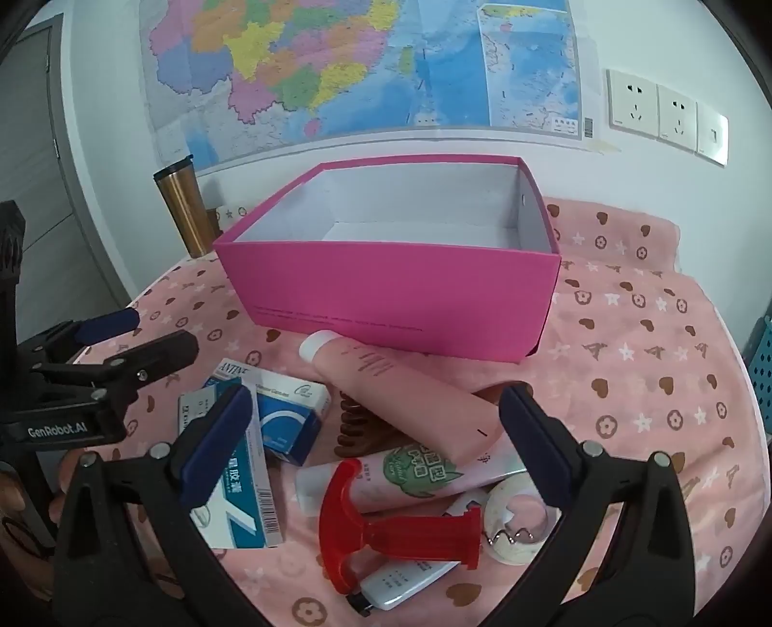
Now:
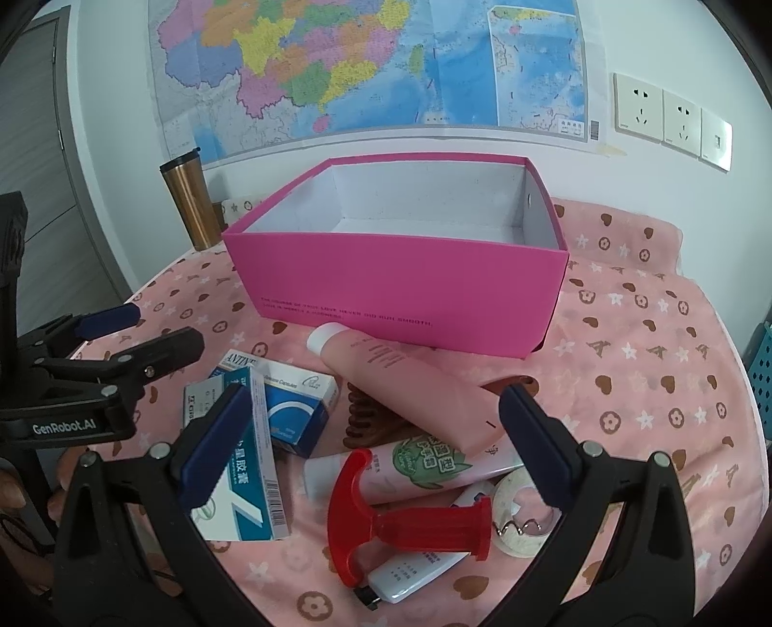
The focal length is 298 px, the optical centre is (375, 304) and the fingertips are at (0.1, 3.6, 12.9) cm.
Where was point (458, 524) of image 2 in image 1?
[448, 533]
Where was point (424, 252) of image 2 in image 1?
[412, 258]
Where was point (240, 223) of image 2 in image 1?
[230, 232]
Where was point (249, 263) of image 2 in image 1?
[241, 272]
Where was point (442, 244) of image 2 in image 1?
[429, 250]
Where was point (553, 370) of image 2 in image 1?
[548, 374]
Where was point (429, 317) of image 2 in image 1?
[421, 323]
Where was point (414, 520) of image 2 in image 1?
[405, 528]
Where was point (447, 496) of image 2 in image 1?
[438, 504]
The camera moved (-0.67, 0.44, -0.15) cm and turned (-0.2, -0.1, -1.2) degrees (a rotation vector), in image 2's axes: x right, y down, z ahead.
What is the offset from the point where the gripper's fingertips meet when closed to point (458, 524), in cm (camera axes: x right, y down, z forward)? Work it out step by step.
Match in image 1: (448, 533)
Lens distortion: too large to triangulate
Depth ≈ 10.4 cm
Right of the camera ≈ 3.8 cm
Down from the camera ≈ 10.0 cm
Offset = (right, down, depth) − fingertips = (3.8, 10.0, 10.4) − (0.1, 3.6, 12.9) = (3.7, 6.4, -2.5) cm
If I closed now, would that point be between the fingertips? no
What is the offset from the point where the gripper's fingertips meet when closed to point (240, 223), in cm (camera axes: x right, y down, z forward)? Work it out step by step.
Match in image 1: (230, 232)
Lens distortion: too large to triangulate
Depth ≈ 27.0 cm
Right of the camera ≈ -13.6 cm
Down from the camera ≈ -8.2 cm
Offset = (right, down, depth) − fingertips = (-13.6, -8.2, 27.0) − (0.1, 3.6, 12.9) = (-13.7, -11.8, 14.1) cm
If I closed now, would that point be between the fingertips? no
